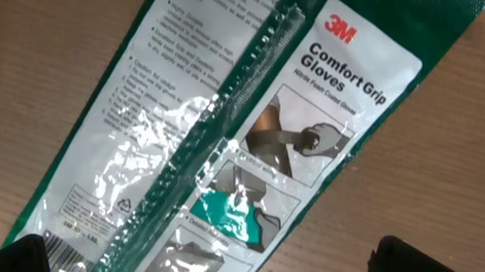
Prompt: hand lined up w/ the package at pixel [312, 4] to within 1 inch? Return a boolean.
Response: False

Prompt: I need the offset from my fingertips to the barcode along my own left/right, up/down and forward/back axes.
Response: Left by 3.1 inches, down by 4.0 inches and forward by 3.6 inches

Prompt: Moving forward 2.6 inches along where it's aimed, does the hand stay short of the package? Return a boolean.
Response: True

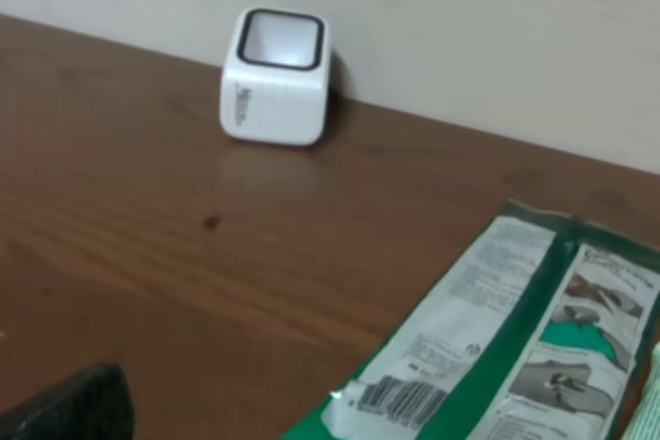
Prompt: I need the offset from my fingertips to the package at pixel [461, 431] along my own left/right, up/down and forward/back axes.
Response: Right by 0.8 inches, down by 5.4 inches and forward by 4.9 inches

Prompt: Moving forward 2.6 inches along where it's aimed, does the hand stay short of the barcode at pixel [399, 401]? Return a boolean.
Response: True

